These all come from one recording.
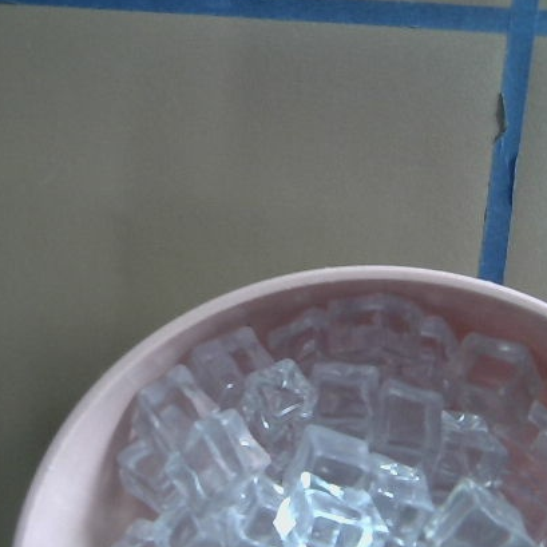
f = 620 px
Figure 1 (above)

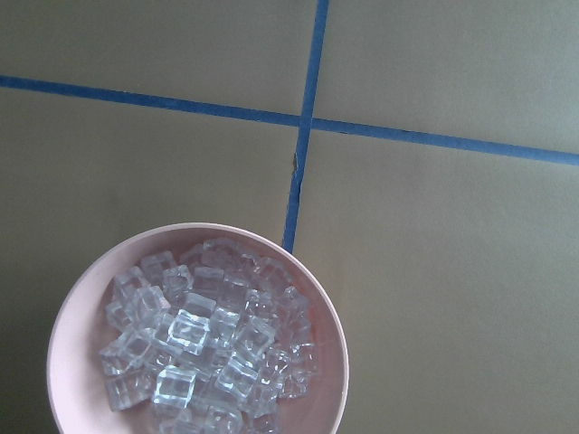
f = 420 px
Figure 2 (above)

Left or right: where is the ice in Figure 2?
left
